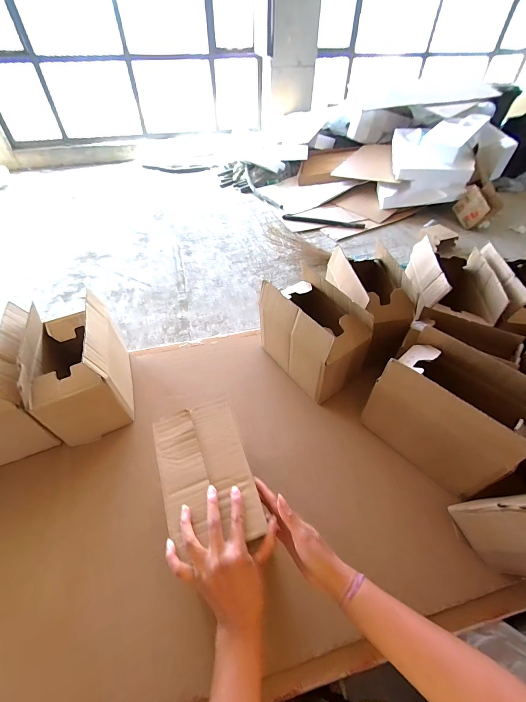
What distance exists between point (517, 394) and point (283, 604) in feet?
1.68

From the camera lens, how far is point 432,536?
550 millimetres

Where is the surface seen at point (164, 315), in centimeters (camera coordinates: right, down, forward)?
(-65.3, -23.5, 202.4)

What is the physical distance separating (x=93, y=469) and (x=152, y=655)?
345mm

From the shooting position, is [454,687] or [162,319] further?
[162,319]

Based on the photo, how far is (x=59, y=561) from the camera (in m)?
0.54

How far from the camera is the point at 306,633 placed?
17.93 inches

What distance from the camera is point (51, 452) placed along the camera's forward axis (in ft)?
2.10

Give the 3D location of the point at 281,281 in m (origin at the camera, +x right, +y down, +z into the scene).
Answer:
(0.139, -0.534, 2.354)

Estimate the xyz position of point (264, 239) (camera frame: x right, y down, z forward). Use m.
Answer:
(0.013, -0.918, 2.524)

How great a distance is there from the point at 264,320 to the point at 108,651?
65.9cm

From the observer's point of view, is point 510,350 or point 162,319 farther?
point 162,319

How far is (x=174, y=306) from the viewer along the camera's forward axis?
2.09 meters

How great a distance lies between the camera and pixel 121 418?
661 millimetres

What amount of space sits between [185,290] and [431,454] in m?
1.99

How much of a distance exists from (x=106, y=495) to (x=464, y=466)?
663 mm

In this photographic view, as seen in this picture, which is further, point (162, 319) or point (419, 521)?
point (162, 319)

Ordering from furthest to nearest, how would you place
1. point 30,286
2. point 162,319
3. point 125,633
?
point 30,286 → point 162,319 → point 125,633

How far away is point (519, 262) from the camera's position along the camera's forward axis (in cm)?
79.3

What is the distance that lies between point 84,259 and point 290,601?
267.1cm

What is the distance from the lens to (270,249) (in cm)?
248.3

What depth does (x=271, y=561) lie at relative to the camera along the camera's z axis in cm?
50.8

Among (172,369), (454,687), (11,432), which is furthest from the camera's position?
(172,369)
